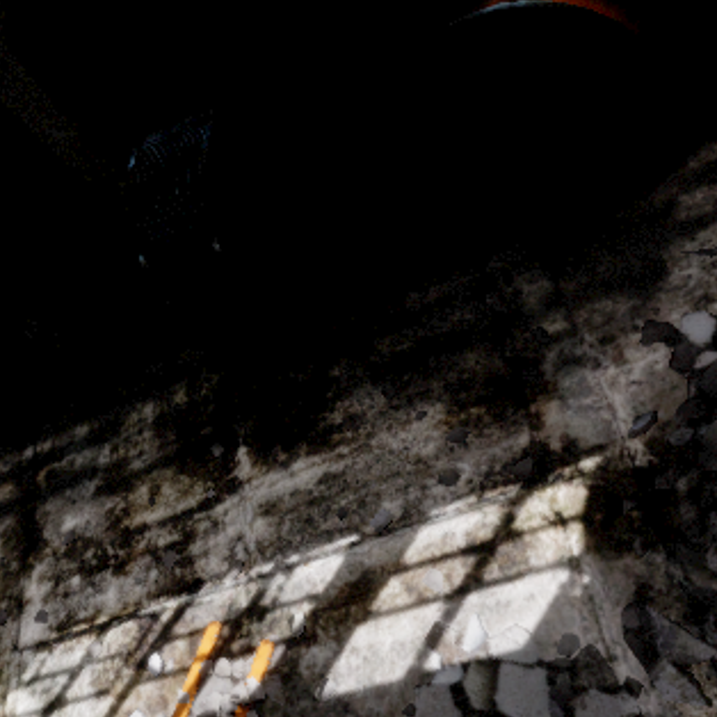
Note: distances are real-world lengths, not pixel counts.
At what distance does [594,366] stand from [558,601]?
6.27ft

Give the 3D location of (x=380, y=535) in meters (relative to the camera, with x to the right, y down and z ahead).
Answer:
(0.17, 1.51, 5.97)

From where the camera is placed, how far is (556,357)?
617 centimetres

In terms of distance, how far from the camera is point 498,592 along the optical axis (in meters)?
5.31

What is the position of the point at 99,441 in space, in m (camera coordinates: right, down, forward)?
(-2.95, 0.99, 8.05)

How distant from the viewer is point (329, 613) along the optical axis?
5.78 meters

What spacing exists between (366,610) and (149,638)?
218cm

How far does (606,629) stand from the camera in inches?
193

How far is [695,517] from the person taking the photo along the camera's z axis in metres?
5.04

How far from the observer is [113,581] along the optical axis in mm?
6907

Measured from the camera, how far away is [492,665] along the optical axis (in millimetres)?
5052

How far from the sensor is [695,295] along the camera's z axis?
19.5 feet

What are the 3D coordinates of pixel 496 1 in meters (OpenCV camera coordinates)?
(1.02, -2.63, 5.89)

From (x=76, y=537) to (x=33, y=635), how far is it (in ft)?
3.48

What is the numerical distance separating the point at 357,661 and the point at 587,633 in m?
1.73

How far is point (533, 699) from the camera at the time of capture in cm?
483
